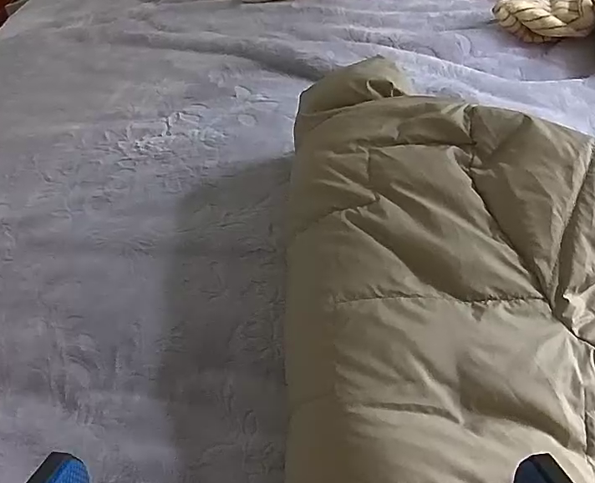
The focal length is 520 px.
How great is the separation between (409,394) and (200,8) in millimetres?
860

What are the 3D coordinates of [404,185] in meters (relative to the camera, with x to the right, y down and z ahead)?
(0.073, -0.039, 0.348)

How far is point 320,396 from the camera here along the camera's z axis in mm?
301

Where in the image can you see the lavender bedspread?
[44, 241]

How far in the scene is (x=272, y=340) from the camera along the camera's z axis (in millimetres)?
436

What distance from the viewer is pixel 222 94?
692 mm

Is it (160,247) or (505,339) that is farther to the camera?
(160,247)

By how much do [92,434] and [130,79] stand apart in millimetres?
568

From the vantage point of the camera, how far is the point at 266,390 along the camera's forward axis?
1.314 feet

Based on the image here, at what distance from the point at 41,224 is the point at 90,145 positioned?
14.5 cm

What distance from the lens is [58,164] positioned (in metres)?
0.640

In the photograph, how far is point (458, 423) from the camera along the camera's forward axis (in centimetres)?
26.3

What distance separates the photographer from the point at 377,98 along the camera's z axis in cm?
41.4

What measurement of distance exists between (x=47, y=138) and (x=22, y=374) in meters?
0.387

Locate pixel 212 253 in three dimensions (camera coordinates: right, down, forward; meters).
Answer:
(-0.083, 0.011, 0.503)

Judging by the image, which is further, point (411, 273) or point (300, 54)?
point (300, 54)

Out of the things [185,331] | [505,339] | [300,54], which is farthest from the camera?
[300,54]

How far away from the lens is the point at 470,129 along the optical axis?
35.6 cm
